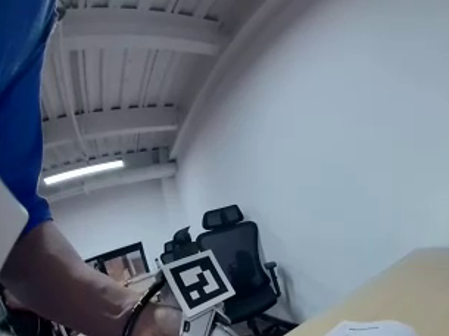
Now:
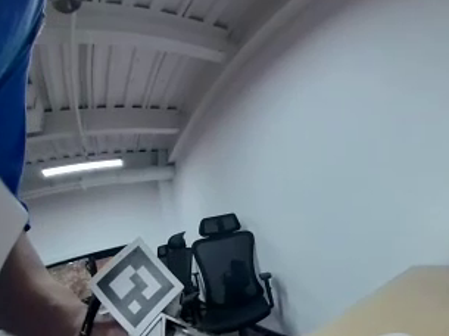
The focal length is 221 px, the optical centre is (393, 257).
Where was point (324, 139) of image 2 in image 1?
[321, 123]
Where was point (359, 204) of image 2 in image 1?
[360, 187]
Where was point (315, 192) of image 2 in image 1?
[315, 178]
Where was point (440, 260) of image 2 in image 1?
[445, 241]
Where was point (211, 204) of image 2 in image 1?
[213, 197]
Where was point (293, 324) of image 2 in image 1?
[301, 312]
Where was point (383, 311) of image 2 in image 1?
[386, 296]
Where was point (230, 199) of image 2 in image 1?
[230, 191]
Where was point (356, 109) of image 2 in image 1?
[352, 90]
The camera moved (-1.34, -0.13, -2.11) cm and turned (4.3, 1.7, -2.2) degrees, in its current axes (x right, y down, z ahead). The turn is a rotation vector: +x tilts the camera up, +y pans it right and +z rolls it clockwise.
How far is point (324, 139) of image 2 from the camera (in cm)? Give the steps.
Match in image 1: (321, 123)
Lens distortion: too large to triangulate
Depth by eye: about 119.5 cm
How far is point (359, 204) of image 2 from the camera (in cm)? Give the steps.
Match in image 1: (360, 187)
Lens distortion: small
With the camera's turn undone = (360, 187) rotated by (-4.3, -1.7, 2.2) degrees = (356, 203)
Shift in x = 356 - 359 = -3 px, too small to triangulate
Depth by eye: about 117.3 cm
